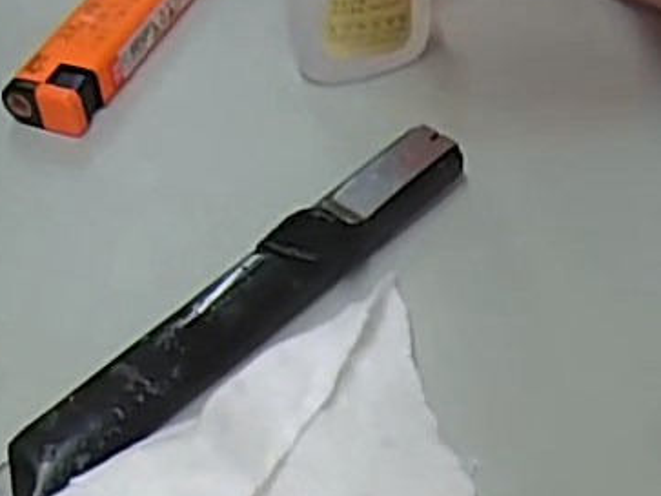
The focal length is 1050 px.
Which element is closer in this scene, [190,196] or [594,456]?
[594,456]

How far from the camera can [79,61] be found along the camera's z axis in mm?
266

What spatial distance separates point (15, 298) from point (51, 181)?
0.130 feet

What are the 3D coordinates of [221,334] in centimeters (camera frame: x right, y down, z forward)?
(-2.2, 1.7, 20.8)

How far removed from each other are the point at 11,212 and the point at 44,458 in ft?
0.266

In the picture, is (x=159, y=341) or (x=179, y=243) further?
(x=179, y=243)

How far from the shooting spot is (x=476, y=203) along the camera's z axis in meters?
0.241

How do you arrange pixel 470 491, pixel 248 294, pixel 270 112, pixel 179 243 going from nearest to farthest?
1. pixel 470 491
2. pixel 248 294
3. pixel 179 243
4. pixel 270 112

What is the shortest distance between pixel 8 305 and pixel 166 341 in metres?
0.045

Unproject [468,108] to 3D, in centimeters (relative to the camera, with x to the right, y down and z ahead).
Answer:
(3.4, -3.4, 26.8)

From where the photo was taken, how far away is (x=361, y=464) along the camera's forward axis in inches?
7.60

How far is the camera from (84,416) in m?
0.194

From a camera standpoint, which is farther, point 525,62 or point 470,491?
point 525,62

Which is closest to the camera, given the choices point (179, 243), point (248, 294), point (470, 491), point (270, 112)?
point (470, 491)

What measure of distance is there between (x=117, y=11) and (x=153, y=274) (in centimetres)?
8.6

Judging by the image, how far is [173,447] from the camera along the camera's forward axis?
0.187 meters

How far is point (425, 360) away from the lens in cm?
20.9

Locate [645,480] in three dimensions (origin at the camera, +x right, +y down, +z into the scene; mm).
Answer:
(54, 40, 187)

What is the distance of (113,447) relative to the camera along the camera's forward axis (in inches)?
7.48

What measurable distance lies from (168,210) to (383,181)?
0.051m

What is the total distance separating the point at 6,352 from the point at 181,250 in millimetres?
45

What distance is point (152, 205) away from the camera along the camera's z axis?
0.811 ft

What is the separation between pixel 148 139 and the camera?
26.3cm
